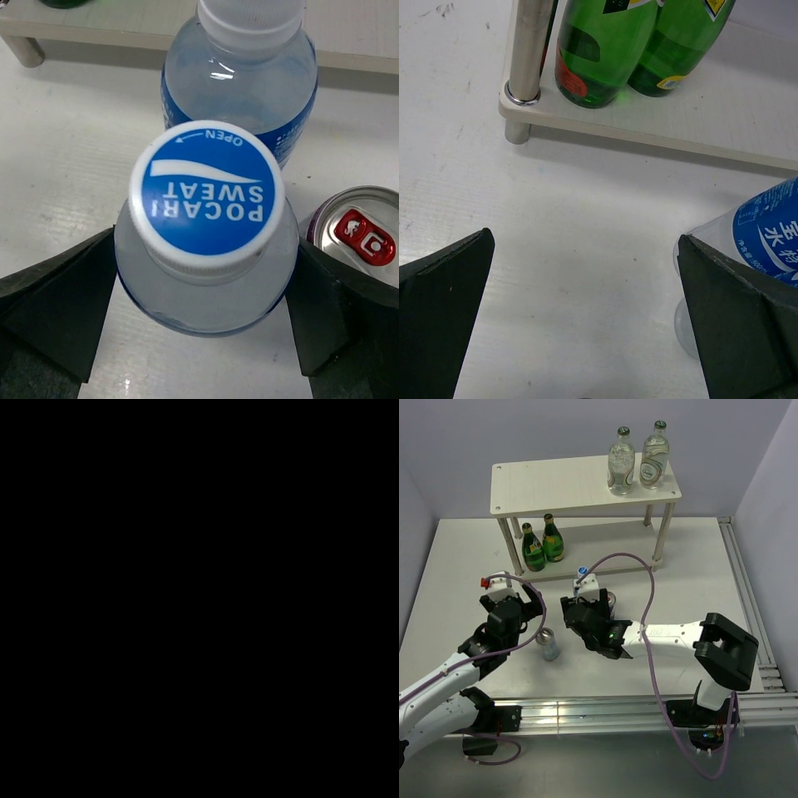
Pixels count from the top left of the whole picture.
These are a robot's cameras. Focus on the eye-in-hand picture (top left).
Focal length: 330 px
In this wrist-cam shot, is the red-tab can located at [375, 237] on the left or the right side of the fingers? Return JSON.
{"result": "right"}

